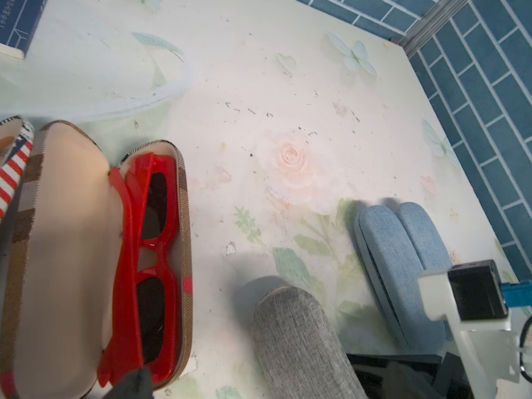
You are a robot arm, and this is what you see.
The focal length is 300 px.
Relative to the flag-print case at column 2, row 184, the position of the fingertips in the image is lower.
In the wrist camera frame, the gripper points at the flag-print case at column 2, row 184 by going up.
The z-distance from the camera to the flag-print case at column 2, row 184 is 160 mm.
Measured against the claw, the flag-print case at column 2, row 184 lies left.
